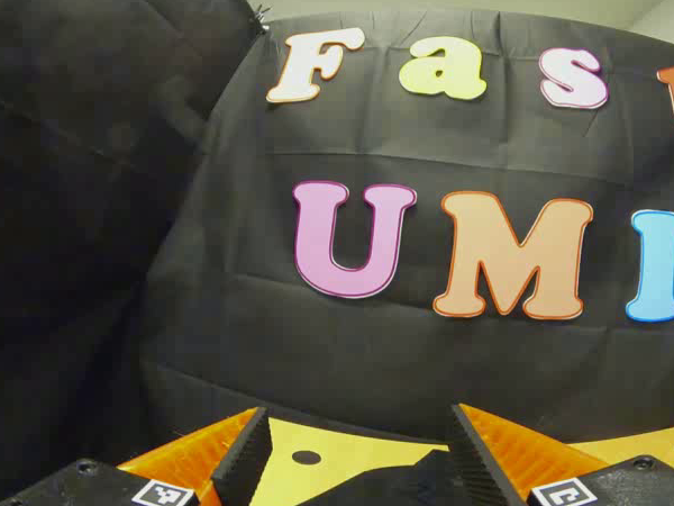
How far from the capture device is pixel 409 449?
591 mm

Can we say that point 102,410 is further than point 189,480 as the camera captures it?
Yes

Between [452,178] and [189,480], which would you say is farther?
[452,178]

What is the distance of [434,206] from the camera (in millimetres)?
757

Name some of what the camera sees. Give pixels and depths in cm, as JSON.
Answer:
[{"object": "yellow table", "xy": [319, 461], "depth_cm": 52.6}, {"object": "black cloth wall", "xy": [475, 361], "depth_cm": 69.3}]

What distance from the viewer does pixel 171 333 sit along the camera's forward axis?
2.870ft

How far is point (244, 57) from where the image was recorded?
3.359 ft

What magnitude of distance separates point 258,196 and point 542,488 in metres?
0.92

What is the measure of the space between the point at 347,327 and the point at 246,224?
0.40 meters

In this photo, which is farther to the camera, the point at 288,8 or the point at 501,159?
the point at 288,8

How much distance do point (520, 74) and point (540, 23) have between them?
0.905ft

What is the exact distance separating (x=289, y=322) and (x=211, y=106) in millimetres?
754

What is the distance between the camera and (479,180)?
2.394 feet

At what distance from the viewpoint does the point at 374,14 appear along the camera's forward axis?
0.90 m

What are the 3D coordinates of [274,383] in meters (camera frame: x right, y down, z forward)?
(-0.156, 0.362, 0.808)

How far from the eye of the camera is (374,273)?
0.78 m

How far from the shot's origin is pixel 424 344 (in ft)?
2.40

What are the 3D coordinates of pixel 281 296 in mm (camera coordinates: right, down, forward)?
(-134, 118, 841)
